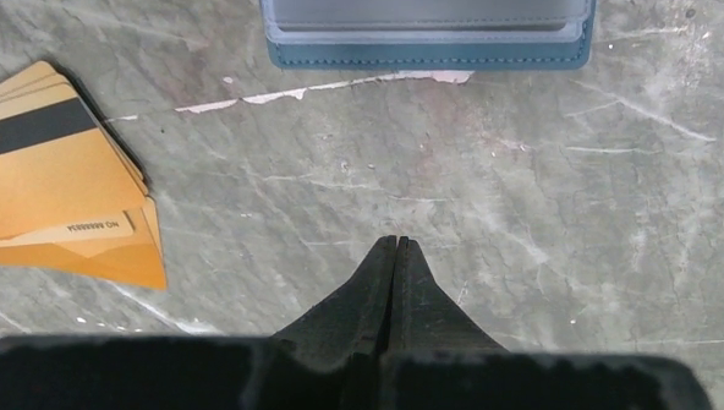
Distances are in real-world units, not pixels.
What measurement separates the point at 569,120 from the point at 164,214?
0.168m

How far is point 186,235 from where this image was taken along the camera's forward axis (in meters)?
0.238

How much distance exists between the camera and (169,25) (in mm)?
184

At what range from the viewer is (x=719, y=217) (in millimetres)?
184

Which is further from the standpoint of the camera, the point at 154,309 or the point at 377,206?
the point at 154,309

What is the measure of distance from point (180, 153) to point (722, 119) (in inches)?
7.78

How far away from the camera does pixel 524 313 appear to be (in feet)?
0.754

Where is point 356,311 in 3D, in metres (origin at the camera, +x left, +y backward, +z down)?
(0.001, -0.092, 0.018)

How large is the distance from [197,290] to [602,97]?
0.641 feet

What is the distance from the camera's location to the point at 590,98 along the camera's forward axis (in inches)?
6.65

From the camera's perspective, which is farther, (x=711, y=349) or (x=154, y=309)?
(x=154, y=309)

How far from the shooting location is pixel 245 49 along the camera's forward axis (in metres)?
0.183

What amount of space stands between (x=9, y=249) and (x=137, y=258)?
0.062 meters

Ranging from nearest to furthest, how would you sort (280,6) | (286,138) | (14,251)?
(280,6), (286,138), (14,251)

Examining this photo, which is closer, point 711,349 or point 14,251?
point 711,349

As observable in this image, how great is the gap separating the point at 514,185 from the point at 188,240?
141 mm

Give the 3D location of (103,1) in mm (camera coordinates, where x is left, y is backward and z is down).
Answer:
(86, -183, -68)

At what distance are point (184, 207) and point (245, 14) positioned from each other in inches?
3.55

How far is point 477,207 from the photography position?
0.202 meters

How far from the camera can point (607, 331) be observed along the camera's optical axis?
0.744ft

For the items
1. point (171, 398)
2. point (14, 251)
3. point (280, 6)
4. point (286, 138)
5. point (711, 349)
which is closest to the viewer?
point (171, 398)

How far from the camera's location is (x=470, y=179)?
0.196 metres

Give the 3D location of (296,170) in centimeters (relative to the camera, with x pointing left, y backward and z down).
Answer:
(2.5, -20.8, -1.3)
